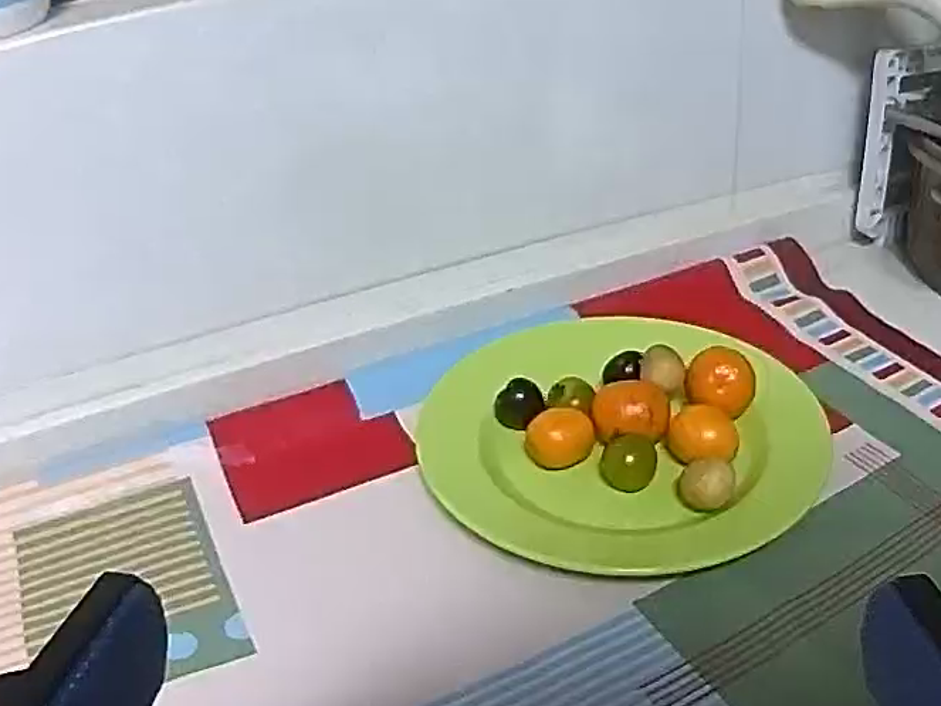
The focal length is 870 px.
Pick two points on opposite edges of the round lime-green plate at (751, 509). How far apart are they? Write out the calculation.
Physical size: about 21.8 cm
Edge pixels: (416, 447), (832, 447)
Size in the image = 832 - 416 = 416 px
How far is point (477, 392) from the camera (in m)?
0.494
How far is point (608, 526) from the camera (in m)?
0.411
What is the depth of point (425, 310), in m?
0.525
